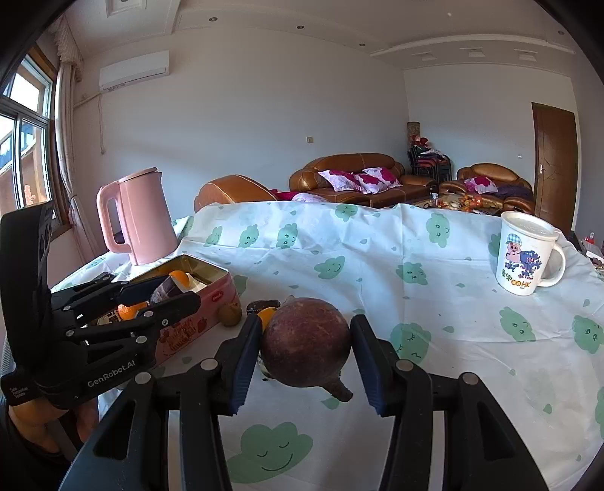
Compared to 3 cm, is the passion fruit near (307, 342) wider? Yep
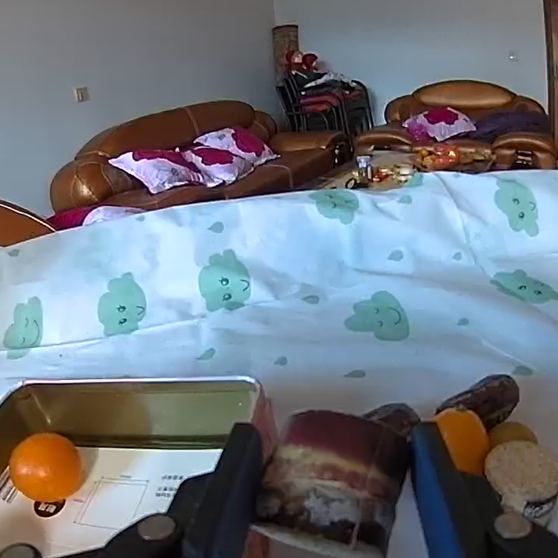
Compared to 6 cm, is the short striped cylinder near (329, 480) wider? Nope
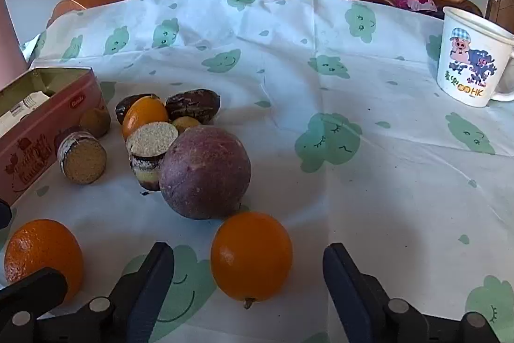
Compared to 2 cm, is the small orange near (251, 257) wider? Yep
